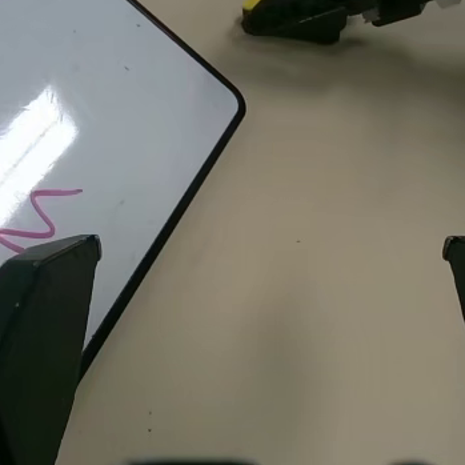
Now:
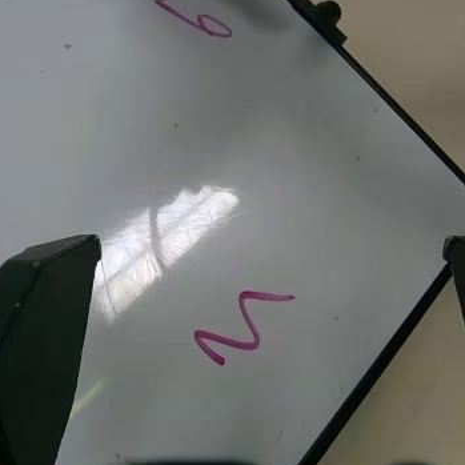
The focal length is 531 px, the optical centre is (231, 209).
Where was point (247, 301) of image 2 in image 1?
[38, 199]
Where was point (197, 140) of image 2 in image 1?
out of view
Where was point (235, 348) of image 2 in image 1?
[32, 238]
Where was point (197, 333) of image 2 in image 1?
out of view
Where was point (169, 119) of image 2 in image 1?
out of view
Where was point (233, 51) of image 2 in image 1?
out of view
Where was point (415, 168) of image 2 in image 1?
[179, 74]
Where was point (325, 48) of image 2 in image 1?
out of view
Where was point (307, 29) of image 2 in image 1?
out of view
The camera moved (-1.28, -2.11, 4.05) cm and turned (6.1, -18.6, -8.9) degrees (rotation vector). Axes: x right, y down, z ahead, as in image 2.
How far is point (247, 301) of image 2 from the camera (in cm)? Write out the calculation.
Same point in image 1: (38, 199)
Lens distortion: small
With the camera's turn undone = (38, 199) rotated by (-6.1, 18.6, 8.9) degrees = (217, 240)
Parallax in y = 240 - 301 = -61 px
Pixels from centre = 240 - 209 = 31 px
Depth = (focal length × move down - pixels from centre × move ahead) / parallax = (531 × (-2.11) - 31 × 4.05) / (-61) = (-1120.41 - 125.55) / (-61) = -1245.96 / (-61) = 20.4 cm
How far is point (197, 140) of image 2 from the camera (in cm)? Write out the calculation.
Same point in image 1: out of view, so can't triangulate
Depth ≈ 22.0 cm
